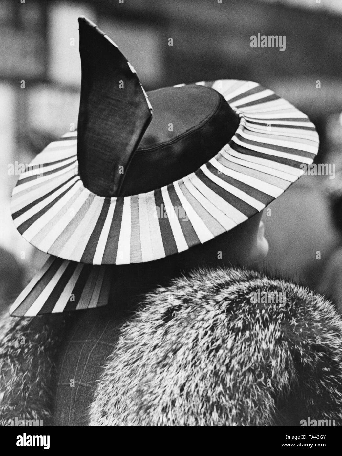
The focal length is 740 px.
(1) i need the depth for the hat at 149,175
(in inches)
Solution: Roughly 34.5 inches.
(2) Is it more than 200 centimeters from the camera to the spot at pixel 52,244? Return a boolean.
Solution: false
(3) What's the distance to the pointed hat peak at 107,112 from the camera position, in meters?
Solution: I'd say 0.868 meters.
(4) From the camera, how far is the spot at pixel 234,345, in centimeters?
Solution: 79.4 centimeters.
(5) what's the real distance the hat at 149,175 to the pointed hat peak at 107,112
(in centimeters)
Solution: Close to 8.8 centimeters.
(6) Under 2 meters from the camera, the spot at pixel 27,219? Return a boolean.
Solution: true
